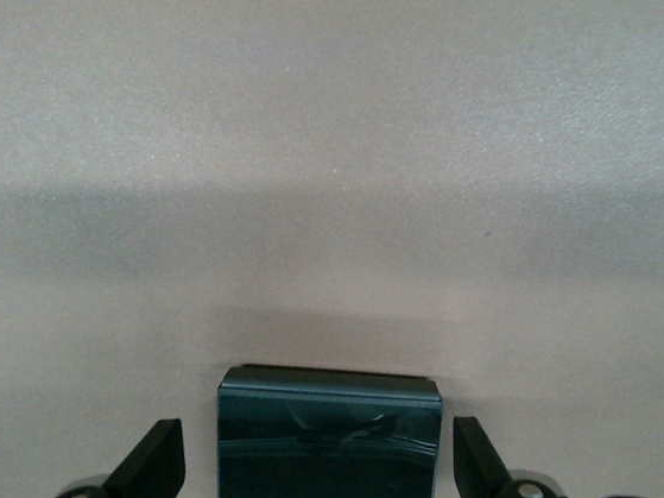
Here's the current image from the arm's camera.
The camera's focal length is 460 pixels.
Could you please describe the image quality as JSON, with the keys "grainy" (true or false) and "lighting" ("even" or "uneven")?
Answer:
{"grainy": true, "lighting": "uneven"}
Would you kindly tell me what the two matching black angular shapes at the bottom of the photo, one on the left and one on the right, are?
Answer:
The gripper's fingers
So how far away from us is the surface at <394, 404> in this picture? Measure in centimetres.
Answer:
roughly 13.8 centimeters
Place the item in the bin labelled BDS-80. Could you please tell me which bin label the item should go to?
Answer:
The item should go to the bin labelled BDS-80.
Let me know the depth of the surface at <13, 452>. Measure in centimetres.
Answer:
roughly 16.7 centimeters
Check whether the distance from the camera to the spot at <328, 471> exceeds 20 centimeters.
Answer:
no
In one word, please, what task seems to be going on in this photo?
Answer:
Grasping
